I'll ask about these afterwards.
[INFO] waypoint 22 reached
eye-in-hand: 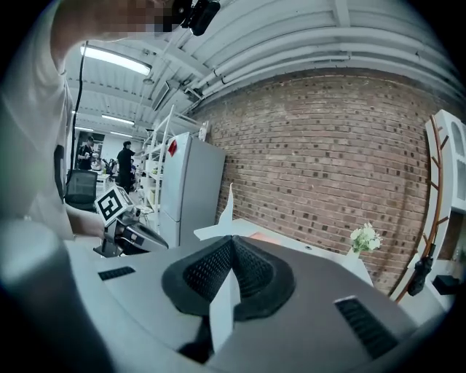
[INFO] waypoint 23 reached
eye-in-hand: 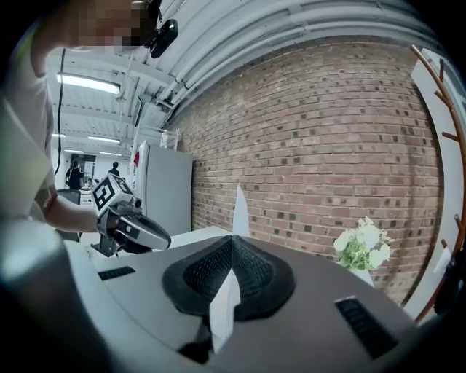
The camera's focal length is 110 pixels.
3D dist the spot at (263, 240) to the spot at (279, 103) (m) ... 1.029
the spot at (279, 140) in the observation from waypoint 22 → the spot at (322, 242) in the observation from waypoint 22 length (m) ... 1.002
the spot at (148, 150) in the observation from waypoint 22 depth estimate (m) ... 2.260
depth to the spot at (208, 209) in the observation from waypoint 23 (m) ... 1.132
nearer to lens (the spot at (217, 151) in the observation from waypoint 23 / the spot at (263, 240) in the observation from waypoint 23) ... spot at (263, 240) in the observation from waypoint 23
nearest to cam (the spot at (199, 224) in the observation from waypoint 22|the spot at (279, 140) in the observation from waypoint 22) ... spot at (279, 140) in the observation from waypoint 22
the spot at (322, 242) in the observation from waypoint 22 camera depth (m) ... 0.697
